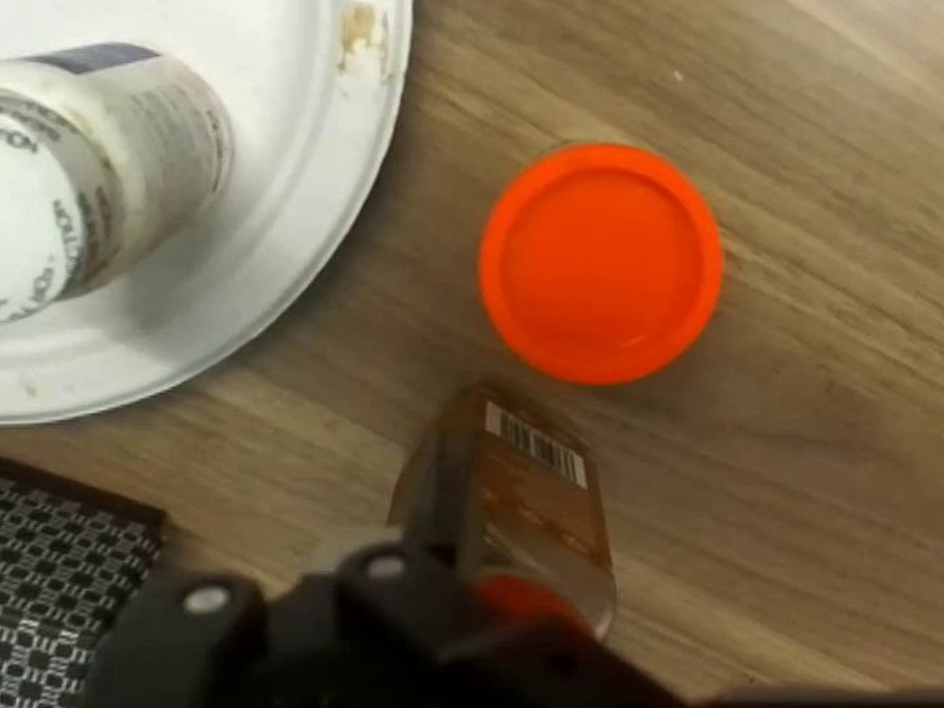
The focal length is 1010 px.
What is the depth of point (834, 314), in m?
0.276
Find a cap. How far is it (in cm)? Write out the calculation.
Location: (598, 250)
Edge pixels: (515, 350), (685, 180)
Apparent size = sqrt((685 - 515)^2 + (350 - 180)^2) = 240 px
Real size: about 5.0 cm
Depth = focal length * real size / apparent size = 1010 * 5.0 / 240 = 21.0 cm
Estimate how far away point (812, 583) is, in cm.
30.4
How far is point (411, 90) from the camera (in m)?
0.251
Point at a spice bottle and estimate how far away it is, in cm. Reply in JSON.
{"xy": [525, 454], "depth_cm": 23.9}
